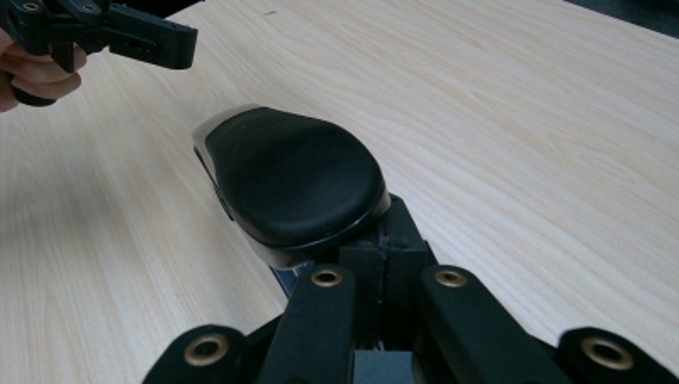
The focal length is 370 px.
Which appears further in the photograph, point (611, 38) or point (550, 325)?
point (611, 38)

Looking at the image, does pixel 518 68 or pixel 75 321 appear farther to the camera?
pixel 518 68

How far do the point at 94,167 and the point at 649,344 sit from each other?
420 mm

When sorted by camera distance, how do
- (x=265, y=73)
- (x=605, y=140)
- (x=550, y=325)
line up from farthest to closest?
(x=265, y=73)
(x=605, y=140)
(x=550, y=325)

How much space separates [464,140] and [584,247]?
11.2cm

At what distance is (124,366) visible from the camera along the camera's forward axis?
8.77 inches

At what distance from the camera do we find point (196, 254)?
26.3 cm

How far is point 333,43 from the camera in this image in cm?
39.2

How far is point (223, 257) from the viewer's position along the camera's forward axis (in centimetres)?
25.9

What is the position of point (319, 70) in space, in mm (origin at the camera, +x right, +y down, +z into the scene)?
(-20, -121, 368)

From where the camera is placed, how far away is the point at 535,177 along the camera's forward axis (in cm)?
26.3

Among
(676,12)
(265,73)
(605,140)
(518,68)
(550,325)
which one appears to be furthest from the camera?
(676,12)

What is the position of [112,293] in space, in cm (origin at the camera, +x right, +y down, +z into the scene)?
(-15.9, 7.1, 25.3)

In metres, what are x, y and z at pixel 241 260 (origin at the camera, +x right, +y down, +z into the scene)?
(-0.068, 0.048, 0.255)

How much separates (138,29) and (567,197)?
28.2 cm

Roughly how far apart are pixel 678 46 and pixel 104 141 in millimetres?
519

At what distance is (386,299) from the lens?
81 millimetres

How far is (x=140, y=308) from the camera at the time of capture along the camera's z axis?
0.800 feet

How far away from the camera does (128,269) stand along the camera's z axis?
0.26 m

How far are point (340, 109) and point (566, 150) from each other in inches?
7.14

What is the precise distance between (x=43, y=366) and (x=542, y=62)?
0.45m

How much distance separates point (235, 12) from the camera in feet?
1.52

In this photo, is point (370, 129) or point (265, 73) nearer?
point (370, 129)
